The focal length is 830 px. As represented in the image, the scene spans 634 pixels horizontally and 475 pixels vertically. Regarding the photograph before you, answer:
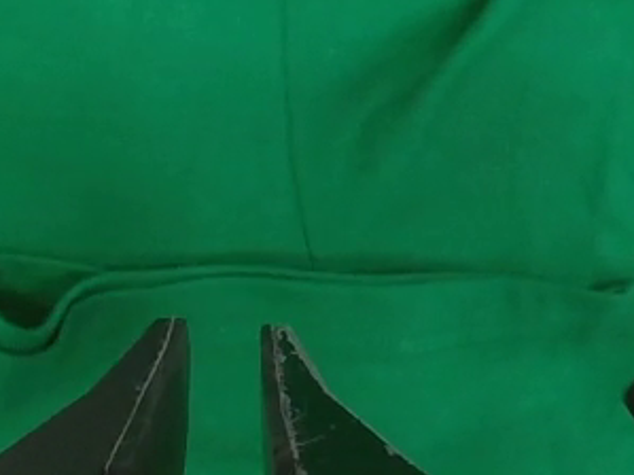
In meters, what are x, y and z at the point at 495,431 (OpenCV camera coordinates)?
(0.054, 0.059, 0.258)

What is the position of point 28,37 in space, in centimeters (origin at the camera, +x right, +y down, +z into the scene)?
(-6.2, -4.3, 17.2)

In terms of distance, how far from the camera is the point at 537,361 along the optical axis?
258 millimetres

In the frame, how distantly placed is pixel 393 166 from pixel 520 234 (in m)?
0.05

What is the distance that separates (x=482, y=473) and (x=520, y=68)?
4.81 inches

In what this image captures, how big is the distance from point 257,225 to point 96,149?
0.04 metres

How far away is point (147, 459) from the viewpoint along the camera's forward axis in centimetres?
8.9

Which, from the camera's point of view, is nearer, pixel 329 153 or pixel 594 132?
pixel 329 153

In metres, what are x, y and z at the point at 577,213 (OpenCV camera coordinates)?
(0.078, -0.008, 0.254)

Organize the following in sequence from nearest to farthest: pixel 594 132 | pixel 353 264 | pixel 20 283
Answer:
pixel 20 283, pixel 353 264, pixel 594 132

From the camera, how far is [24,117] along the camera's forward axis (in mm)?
176

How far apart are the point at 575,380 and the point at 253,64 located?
0.15 metres

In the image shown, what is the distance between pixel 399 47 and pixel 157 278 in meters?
0.09

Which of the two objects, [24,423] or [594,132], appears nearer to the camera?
[24,423]

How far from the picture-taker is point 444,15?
0.714 ft

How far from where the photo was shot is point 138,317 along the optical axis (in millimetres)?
194

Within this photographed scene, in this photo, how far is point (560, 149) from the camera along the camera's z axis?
24.5 cm

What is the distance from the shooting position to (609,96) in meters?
0.25

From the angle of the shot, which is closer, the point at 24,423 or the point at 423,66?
the point at 24,423

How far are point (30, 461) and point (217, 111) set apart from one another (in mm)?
125

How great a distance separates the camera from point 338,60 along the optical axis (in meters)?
0.21

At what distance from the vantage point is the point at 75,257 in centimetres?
18.9

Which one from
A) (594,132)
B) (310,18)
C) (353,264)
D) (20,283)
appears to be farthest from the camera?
(594,132)
